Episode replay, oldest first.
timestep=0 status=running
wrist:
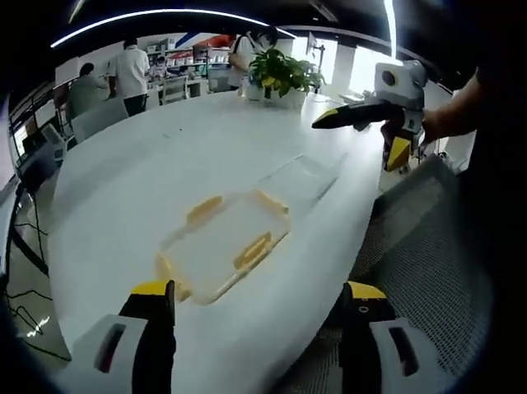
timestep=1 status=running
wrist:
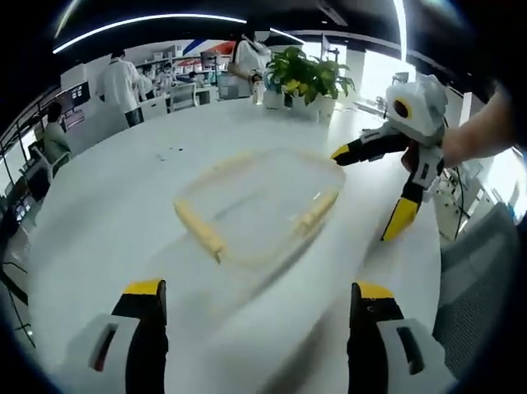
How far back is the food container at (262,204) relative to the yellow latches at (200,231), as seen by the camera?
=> 137 millimeters farther.
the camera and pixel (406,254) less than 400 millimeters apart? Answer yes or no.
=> yes
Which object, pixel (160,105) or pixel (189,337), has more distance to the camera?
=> Pixel (160,105) is further away.
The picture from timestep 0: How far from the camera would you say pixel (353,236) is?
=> 255 millimeters from the camera.
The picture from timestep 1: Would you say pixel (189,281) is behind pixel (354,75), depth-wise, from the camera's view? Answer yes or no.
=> no
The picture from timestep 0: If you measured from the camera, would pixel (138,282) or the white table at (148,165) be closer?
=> Looks like pixel (138,282).
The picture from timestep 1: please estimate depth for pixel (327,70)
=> I'd estimate 497 millimeters.
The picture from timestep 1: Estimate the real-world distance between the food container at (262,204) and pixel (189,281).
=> Best guess: 147 millimeters.
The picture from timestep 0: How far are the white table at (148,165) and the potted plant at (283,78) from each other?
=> About 722 millimeters.
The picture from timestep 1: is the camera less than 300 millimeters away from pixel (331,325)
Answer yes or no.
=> yes
